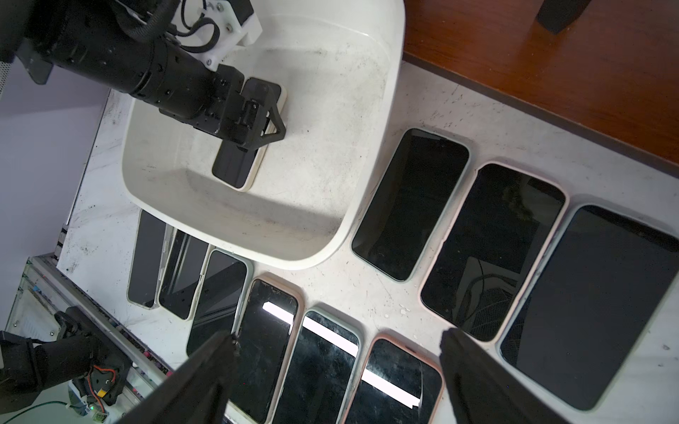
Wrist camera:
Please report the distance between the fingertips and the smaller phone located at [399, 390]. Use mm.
197 millimetres, roughly.
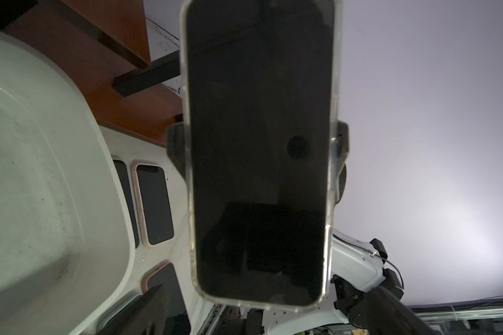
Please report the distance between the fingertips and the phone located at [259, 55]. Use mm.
103 millimetres, roughly.
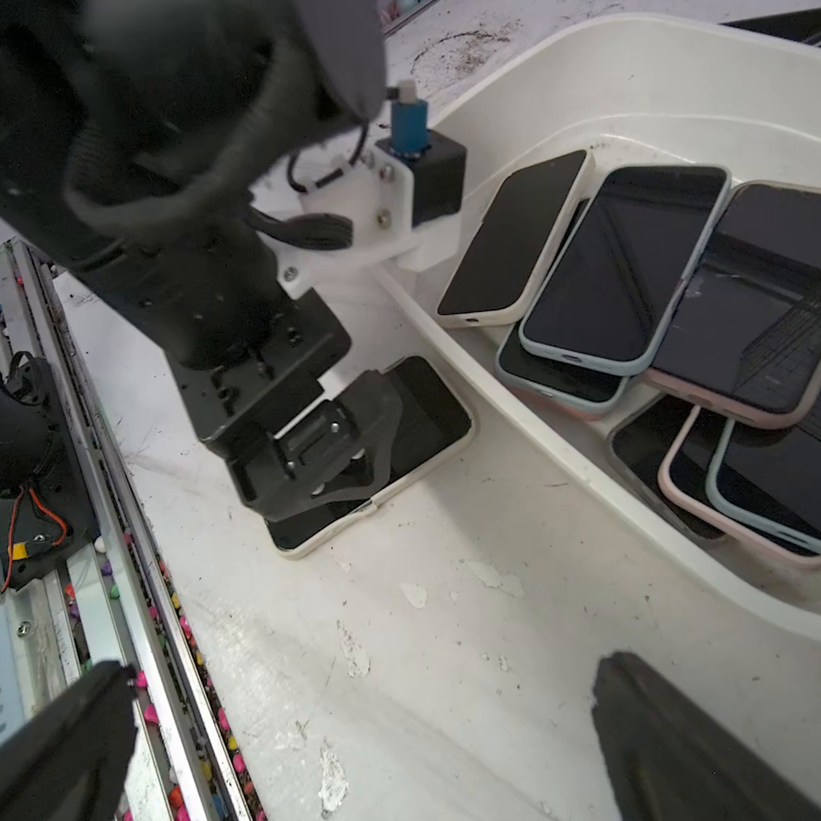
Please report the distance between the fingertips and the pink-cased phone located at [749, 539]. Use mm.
232 millimetres, roughly.
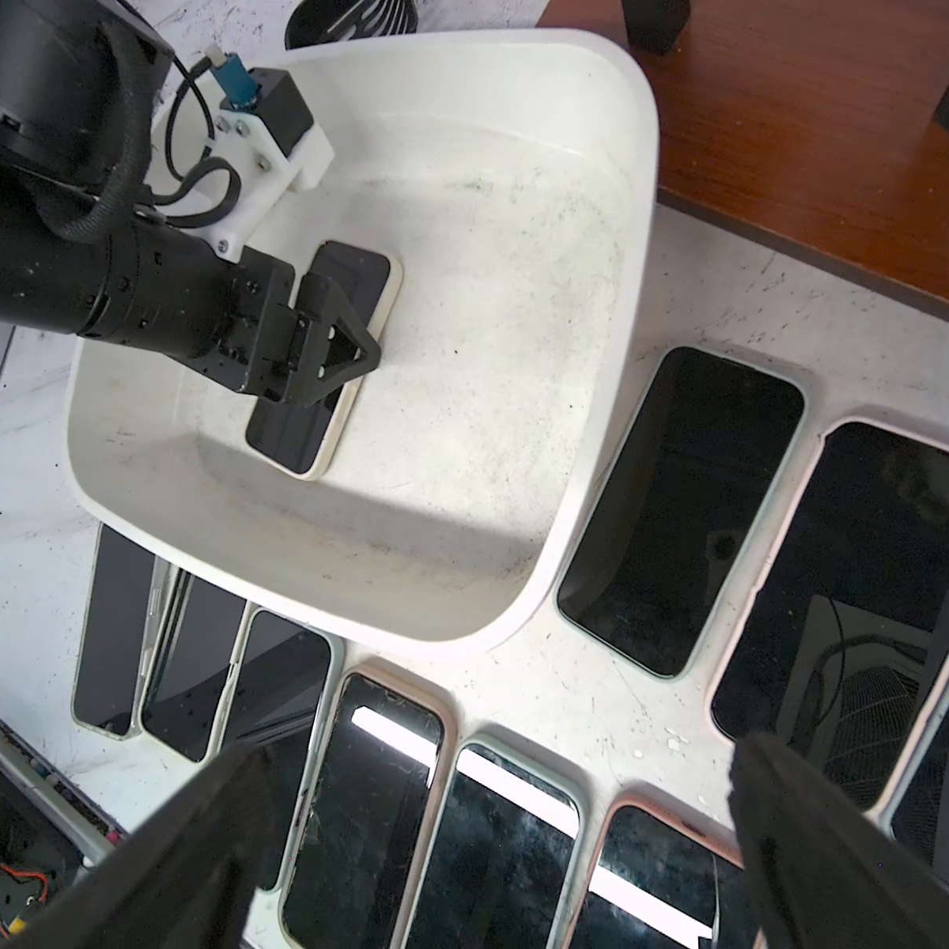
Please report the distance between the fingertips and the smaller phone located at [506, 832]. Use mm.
219 millimetres, roughly.
